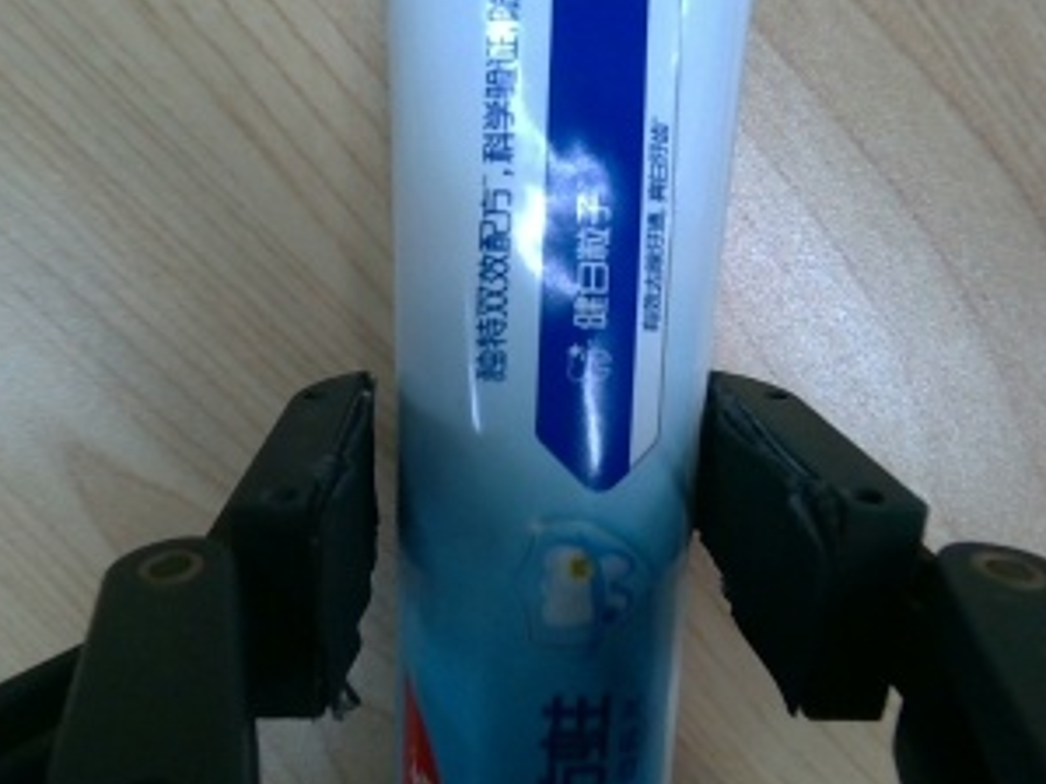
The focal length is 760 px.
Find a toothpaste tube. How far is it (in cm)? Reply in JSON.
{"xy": [561, 64], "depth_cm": 7.0}
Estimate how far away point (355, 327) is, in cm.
11.8
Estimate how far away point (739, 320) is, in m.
0.115
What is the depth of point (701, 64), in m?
0.073
